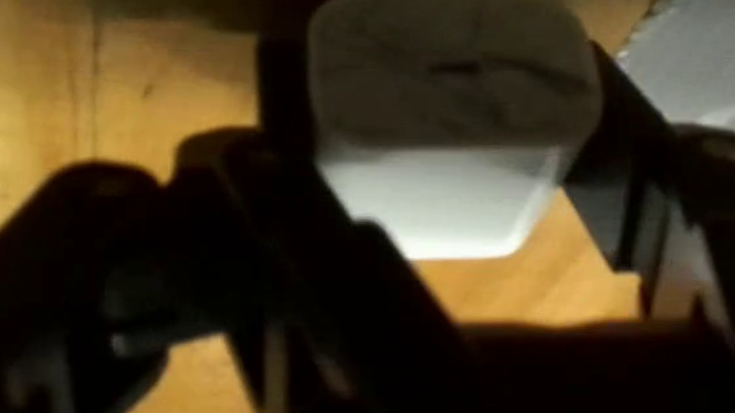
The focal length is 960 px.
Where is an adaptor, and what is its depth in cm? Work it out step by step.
Position in the image: (455, 79)
Endpoints: (312, 128), (597, 122)
Span in pixels = √((597 − 312)² + (128 − 122)²) = 285 px
Real span ≈ 3.9 cm
Depth = focal length × real span / span in pixels = 960 × 3.9 / 285 = 13.1 cm
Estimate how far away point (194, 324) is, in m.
0.120
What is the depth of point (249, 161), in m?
0.122
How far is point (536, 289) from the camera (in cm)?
24.7
